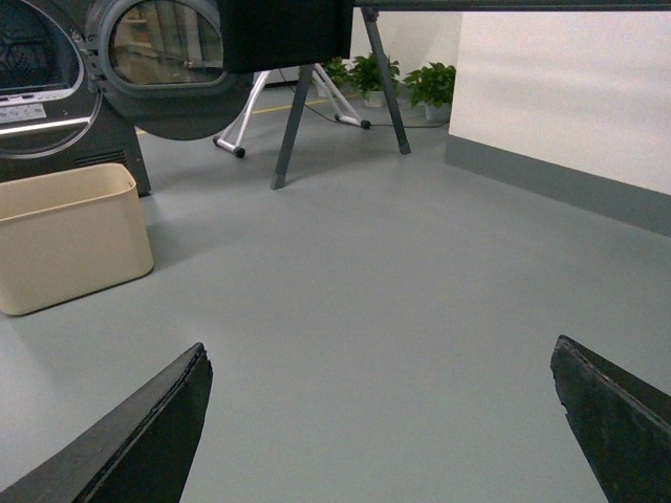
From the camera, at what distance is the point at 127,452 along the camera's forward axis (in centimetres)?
6.8

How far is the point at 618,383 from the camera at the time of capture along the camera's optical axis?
80 mm

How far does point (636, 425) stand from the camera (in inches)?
2.92

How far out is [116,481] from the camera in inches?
2.58

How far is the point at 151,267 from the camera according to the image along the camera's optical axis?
3.589ft

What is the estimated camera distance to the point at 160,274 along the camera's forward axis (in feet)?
3.548

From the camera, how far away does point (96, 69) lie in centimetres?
119.4

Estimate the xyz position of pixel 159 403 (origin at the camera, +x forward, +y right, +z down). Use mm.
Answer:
(77, -33, 27)

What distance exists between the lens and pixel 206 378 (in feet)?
0.321

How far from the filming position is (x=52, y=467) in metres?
0.064

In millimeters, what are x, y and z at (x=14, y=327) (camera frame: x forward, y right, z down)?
(907, -706, 156)

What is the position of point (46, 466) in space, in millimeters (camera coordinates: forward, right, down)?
(65, -45, 33)
